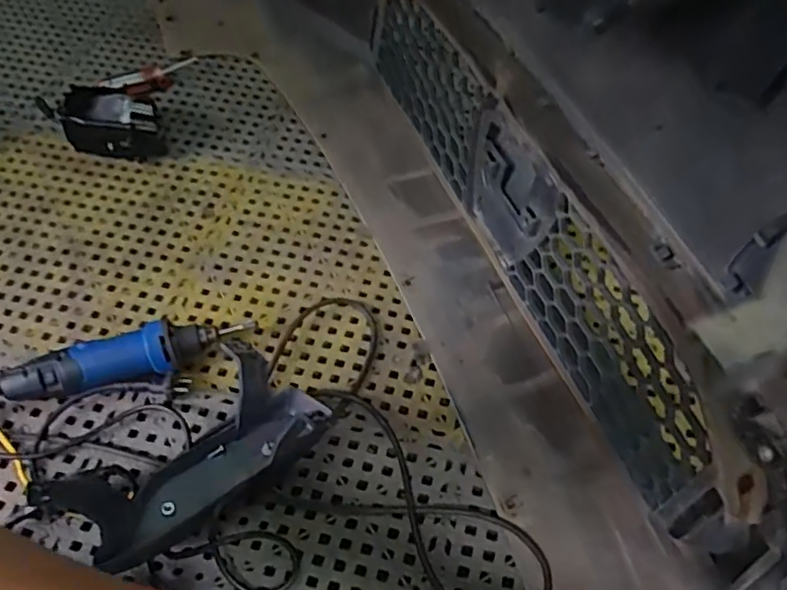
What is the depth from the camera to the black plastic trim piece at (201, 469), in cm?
65.1
